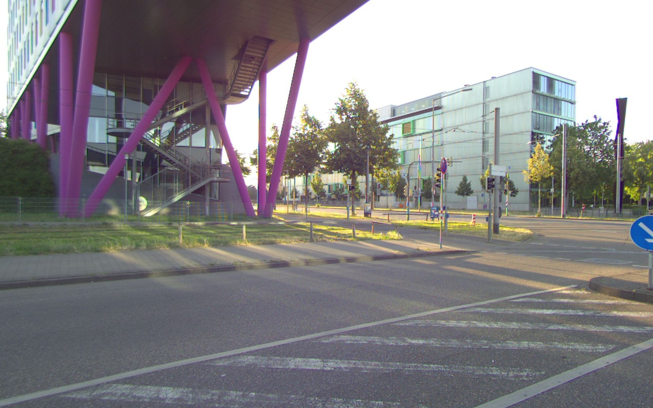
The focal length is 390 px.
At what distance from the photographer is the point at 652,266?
898 centimetres

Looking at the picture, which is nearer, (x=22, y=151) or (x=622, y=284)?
(x=622, y=284)

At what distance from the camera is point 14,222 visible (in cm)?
1887

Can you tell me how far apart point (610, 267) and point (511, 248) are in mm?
4487

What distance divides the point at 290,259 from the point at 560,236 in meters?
14.8

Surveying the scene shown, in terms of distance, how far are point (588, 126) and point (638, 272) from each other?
70791 mm

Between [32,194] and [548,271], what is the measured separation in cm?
3286

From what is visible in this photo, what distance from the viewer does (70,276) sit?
25.4 ft

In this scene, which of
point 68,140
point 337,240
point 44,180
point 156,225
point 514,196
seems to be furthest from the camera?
point 514,196

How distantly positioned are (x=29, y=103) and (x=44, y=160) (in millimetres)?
13181

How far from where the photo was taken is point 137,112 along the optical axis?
28685 millimetres

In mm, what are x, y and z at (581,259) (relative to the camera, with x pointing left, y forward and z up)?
(-7391, 11171, -1557)

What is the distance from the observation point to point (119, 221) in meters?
21.6

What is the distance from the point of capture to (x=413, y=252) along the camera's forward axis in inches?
500

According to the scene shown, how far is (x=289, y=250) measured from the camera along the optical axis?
11820mm

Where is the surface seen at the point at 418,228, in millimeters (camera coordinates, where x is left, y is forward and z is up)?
(-5287, 22192, -1352)

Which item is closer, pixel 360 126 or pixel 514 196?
pixel 360 126

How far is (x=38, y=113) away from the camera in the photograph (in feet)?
107

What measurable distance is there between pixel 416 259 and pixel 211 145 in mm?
29279

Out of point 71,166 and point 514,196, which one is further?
point 514,196

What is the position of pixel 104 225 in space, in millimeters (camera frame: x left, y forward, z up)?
(11469, 20258, -1047)

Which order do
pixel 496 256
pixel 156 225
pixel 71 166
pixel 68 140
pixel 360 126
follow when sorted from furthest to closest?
pixel 360 126, pixel 68 140, pixel 71 166, pixel 156 225, pixel 496 256

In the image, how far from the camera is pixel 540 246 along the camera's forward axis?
15.1 meters
